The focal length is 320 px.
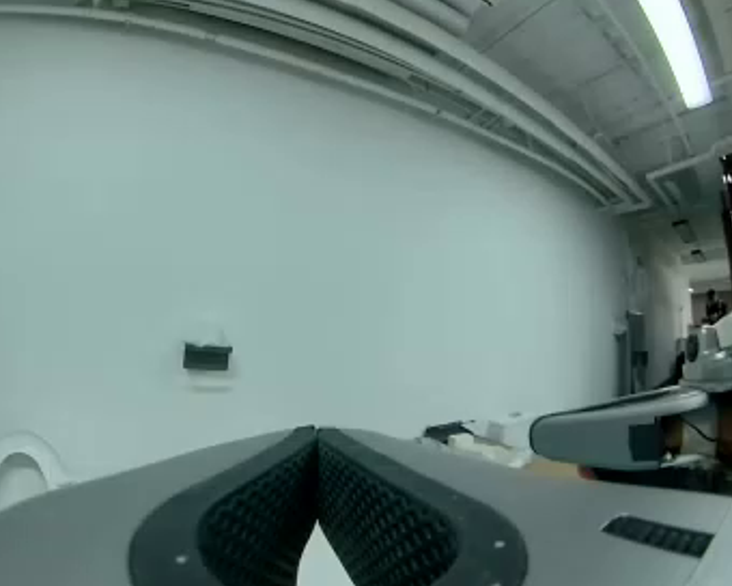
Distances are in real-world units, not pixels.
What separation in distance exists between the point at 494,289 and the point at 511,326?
12.18 inches

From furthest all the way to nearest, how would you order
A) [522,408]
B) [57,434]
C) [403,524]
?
[522,408], [57,434], [403,524]

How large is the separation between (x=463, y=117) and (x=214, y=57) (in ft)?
5.348

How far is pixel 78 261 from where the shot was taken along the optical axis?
2.978 feet

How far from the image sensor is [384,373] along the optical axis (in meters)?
1.602

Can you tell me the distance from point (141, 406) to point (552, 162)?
326.5cm

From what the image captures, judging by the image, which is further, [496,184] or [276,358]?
[496,184]

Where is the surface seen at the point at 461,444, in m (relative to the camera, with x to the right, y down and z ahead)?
(0.518, 0.796, 1.640)

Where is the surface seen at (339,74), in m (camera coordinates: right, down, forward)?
(-0.112, -1.164, 1.523)

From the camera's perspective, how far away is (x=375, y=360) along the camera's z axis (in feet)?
5.178

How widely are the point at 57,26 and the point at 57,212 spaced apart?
0.984m

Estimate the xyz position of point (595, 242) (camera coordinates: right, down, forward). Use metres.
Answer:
(2.546, -0.528, 3.291)

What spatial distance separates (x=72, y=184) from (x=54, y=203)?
102 millimetres

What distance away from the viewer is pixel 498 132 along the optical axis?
2.253 metres

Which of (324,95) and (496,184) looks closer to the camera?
(324,95)

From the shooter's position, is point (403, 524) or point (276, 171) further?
point (276, 171)

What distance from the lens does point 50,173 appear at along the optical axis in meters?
0.847

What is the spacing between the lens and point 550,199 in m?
2.767

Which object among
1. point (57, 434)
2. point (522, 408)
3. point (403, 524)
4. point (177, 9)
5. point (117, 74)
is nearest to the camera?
point (403, 524)

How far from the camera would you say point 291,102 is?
144.8cm

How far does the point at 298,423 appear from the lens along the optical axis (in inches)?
52.74

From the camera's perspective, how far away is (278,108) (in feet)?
4.614

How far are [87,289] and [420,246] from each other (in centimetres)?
160.2
